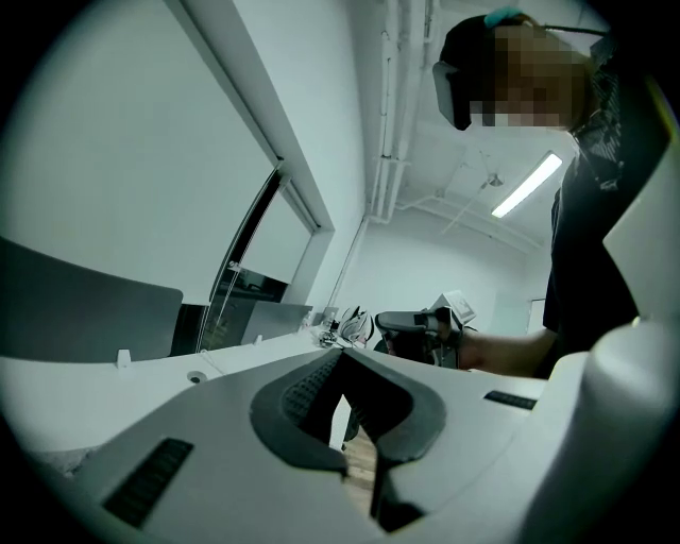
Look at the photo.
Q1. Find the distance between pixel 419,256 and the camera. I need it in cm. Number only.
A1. 265.5

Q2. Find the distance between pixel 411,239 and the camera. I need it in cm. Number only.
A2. 273.1

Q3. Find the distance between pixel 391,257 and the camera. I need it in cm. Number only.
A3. 271.1

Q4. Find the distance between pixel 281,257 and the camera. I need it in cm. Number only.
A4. 118.9

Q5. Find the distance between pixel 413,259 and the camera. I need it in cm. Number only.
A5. 265.7

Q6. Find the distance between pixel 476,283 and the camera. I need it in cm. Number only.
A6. 243.3

